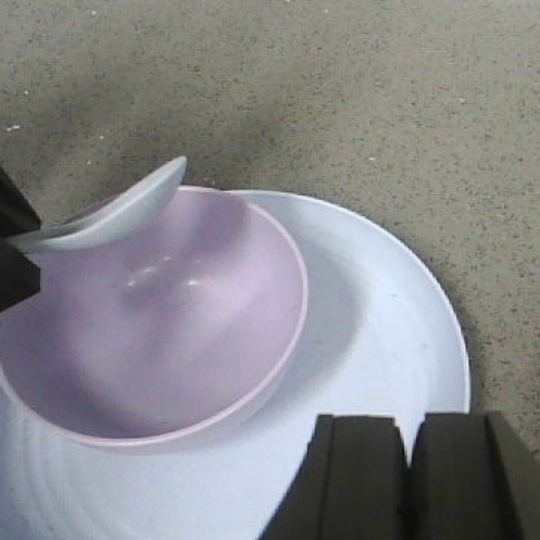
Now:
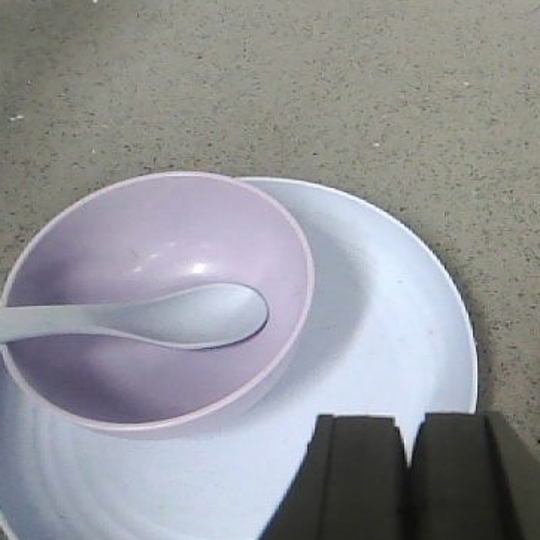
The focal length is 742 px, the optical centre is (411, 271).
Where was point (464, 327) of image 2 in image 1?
[457, 342]
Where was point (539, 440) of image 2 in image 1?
[531, 456]
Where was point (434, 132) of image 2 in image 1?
[430, 147]
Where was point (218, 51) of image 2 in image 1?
[215, 64]
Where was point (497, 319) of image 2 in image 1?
[490, 334]
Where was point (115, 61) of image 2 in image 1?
[113, 73]
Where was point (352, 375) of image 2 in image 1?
[345, 389]
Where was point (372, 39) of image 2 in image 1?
[368, 54]
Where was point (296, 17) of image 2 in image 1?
[293, 31]
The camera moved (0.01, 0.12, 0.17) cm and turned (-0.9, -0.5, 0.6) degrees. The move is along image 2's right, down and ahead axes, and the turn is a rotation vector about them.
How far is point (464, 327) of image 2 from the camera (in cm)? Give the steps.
Same point in image 1: (457, 342)
Lens distortion: small
Corrected for the turn = (457, 342) rotated by (0.9, 0.5, -0.6) degrees = (464, 330)
Disparity in y = 330 − 327 = 3 px, too small to triangulate
Estimated depth ≈ 35.7 cm
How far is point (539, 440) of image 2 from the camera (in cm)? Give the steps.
Same point in image 1: (531, 456)
Lens distortion: small
Corrected for the turn = (531, 456) rotated by (0.9, 0.5, -0.6) degrees = (539, 443)
Disparity in y = 443 − 440 = 3 px, too small to triangulate
Estimated depth ≈ 35.6 cm
